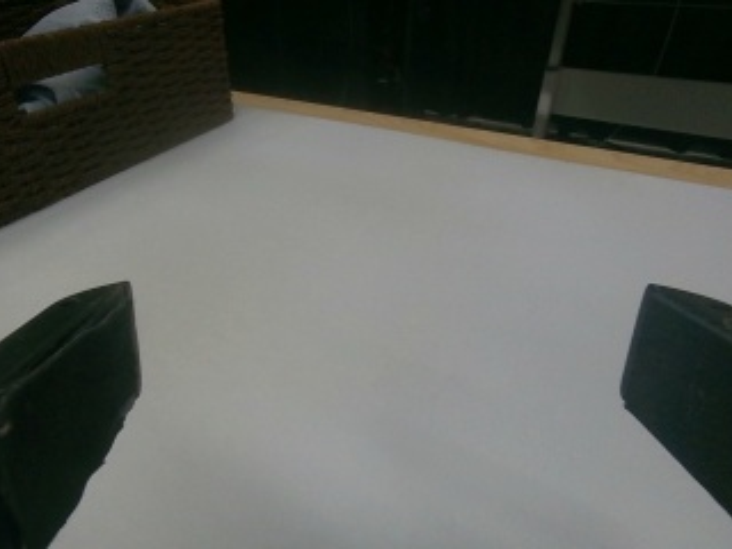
<question>Checking: how far is the surface at column 627, row 417 from my camera right now?
A. 229mm
B. 141mm</question>
<answer>A</answer>
<question>how about the surface at column 319, row 316, is it farther than 100mm from the camera
A. No
B. Yes</question>
<answer>B</answer>
<question>Give an estimate of the distance between the surface at column 369, row 44 and the surface at column 627, row 417.
A. 3608mm
B. 762mm
C. 1658mm</question>
<answer>C</answer>
<question>In this picture, how far from the camera is the surface at column 124, row 444?
A. 96mm
B. 209mm</question>
<answer>B</answer>
<question>Let me know whether the surface at column 582, row 314 is farther from the camera than 700mm.
A. No
B. Yes</question>
<answer>A</answer>
<question>Of the surface at column 369, row 44 and the surface at column 275, row 275, which one is farther from the camera?
A. the surface at column 369, row 44
B. the surface at column 275, row 275</question>
<answer>A</answer>
<question>Where along the depth axis is the surface at column 62, row 339, counting from the camera?
A. 64mm
B. 125mm</question>
<answer>A</answer>
<question>Q: distance between the surface at column 275, row 275 and the surface at column 319, row 316?
A. 49mm
B. 80mm
C. 31mm</question>
<answer>A</answer>
